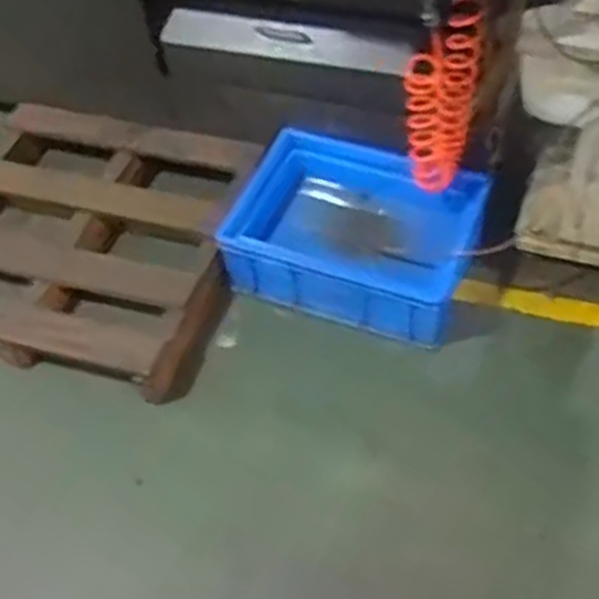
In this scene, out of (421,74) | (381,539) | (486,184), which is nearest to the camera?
(421,74)

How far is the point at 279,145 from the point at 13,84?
2.412 feet

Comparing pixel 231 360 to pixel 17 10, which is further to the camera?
pixel 17 10

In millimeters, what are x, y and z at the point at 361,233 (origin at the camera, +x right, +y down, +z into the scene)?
(144, -151, 1945)

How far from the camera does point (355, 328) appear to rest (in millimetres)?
1670

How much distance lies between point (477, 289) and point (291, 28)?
63.8 cm

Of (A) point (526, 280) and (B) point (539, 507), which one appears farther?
(A) point (526, 280)

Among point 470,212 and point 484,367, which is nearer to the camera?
point 484,367

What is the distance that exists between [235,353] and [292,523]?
0.34 m

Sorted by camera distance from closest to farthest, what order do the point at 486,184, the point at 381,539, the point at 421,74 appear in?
1. the point at 421,74
2. the point at 381,539
3. the point at 486,184

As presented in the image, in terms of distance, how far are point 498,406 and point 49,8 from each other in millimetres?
1289

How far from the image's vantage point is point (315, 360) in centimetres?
166.9

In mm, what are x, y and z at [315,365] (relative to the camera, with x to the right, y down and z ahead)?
(32, 128, 1667)

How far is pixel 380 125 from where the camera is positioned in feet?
5.94

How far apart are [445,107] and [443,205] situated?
27.7cm

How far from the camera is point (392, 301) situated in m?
1.59

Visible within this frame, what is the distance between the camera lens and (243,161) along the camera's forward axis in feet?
6.18

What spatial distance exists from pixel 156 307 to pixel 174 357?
10.1cm

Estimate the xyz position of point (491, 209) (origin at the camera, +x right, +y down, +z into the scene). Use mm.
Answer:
(412, -193, 1811)

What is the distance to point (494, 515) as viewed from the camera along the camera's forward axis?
5.109 ft

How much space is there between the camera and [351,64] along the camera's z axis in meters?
1.68

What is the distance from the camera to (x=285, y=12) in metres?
1.64

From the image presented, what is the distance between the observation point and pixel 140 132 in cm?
189.7
